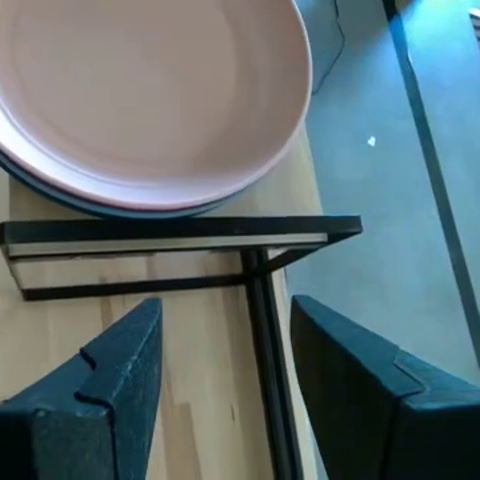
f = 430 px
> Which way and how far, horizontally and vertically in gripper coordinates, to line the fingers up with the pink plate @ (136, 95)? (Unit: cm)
4.0 centimeters left, then 4.7 centimeters up
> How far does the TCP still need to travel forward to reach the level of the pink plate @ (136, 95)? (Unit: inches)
6.5 inches
